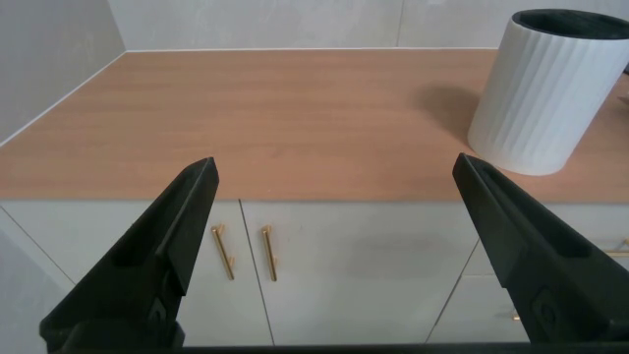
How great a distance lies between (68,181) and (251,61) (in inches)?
20.59

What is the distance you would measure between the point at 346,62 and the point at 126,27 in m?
0.622

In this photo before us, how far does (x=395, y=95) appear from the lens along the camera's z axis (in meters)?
0.679

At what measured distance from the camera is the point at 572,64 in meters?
0.371

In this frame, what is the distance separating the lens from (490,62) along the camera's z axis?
0.821 metres

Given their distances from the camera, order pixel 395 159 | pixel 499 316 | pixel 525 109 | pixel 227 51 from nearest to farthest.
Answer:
pixel 525 109 → pixel 395 159 → pixel 499 316 → pixel 227 51

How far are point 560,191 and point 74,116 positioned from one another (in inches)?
33.98

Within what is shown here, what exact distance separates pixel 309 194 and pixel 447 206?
21.2 centimetres

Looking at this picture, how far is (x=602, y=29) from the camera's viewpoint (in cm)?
38.2

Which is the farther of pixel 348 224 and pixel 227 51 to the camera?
pixel 227 51

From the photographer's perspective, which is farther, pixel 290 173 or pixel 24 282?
pixel 24 282

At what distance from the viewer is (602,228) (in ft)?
1.732

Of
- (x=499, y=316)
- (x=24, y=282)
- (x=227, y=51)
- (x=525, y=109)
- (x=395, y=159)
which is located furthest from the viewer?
(x=227, y=51)

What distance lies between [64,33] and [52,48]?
0.165 ft

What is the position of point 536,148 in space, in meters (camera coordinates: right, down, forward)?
(0.312, -0.043, 0.446)

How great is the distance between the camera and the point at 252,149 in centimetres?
53.8

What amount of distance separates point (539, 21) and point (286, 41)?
2.098 feet

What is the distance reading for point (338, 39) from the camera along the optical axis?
0.900 meters

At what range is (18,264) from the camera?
0.600m

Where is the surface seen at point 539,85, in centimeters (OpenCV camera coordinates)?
(28.5, -11.9, 40.1)

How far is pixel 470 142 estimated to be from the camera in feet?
1.770

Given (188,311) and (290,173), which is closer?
(290,173)

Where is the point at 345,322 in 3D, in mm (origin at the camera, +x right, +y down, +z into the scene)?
(81, 363, 813)
